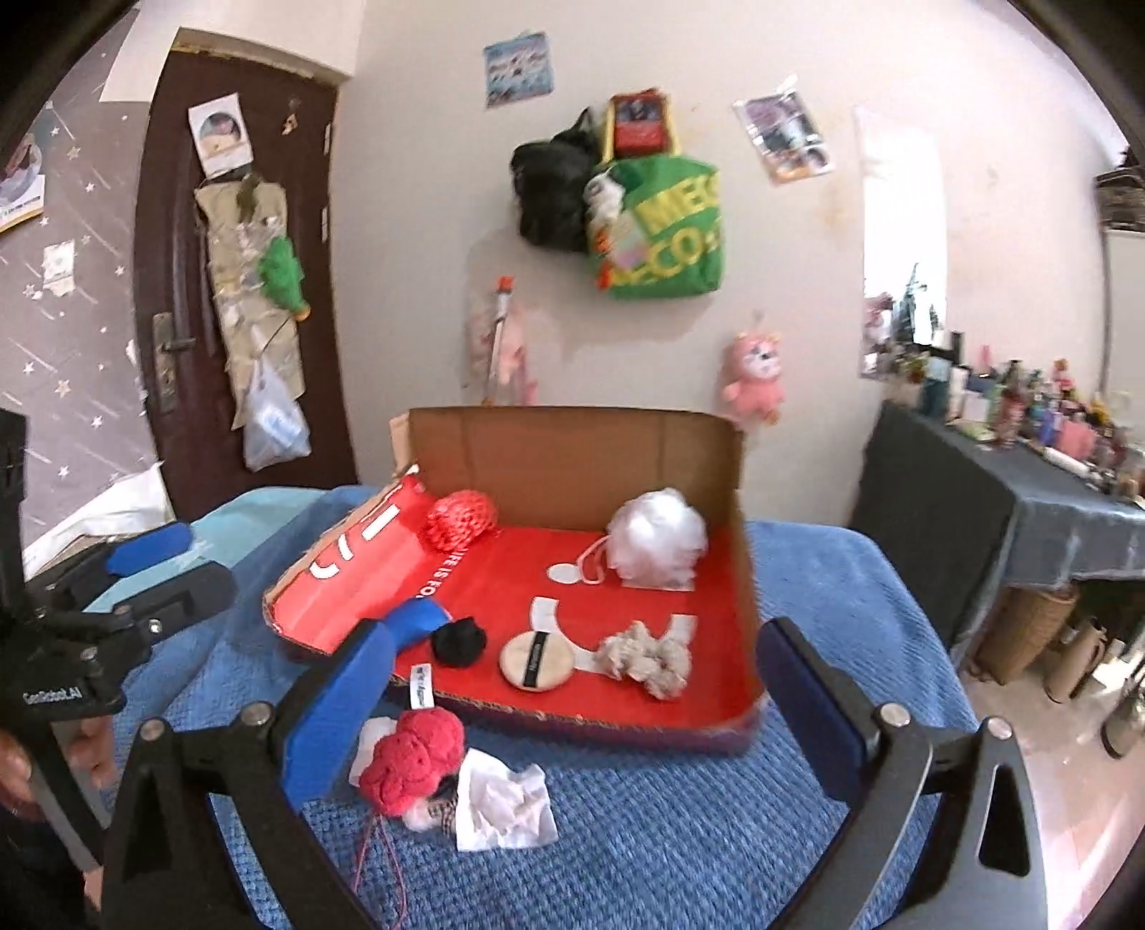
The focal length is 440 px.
Q: In top-left-origin pixel coordinates, is the y of the red yarn ball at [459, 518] minus the y of the white paper tag at [423, 673] positive or negative?
A: Negative
Q: If this were one lens of a stereo pair, which would show the larger disparity between left and right images: the white paper tag at [423, 673] or the red yarn ball?
A: The white paper tag
Q: Suppose the red yarn ball were placed in the white paper tag at [423, 673]'s spot. Would it appear larger in the camera image than it does now?
A: Yes
